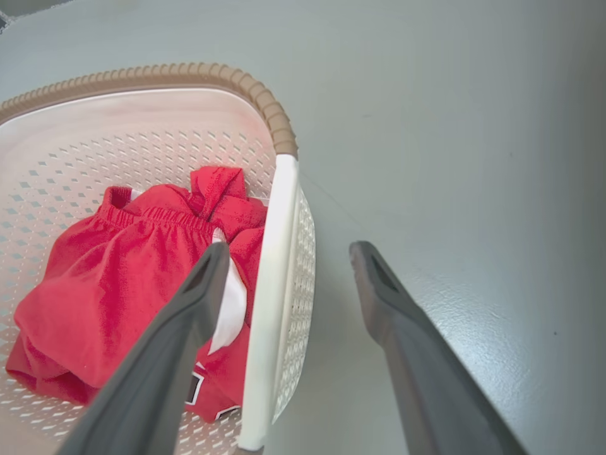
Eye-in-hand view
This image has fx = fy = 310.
Measured point to point, the basket at (127, 76) and the spot at (557, 440) are 34.7 centimetres apart.
From the viewpoint of this photo, the basket at (127, 76) is 16.7 centimetres away.
The range from the camera to the spot at (481, 234) is 24.1 centimetres.
The estimated depth of the spot at (557, 440) from the camera is 19.7 centimetres.
Taking depth into account, the spot at (579, 315) and the spot at (362, 384) are 15.6 centimetres apart.
